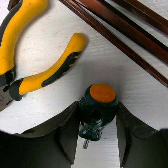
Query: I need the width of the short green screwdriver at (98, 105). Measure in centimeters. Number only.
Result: 3.1
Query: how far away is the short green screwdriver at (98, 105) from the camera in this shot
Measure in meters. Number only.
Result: 0.119
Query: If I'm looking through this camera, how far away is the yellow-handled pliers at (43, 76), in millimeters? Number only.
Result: 126
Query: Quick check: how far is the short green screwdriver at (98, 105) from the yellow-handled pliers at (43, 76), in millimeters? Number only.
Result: 54
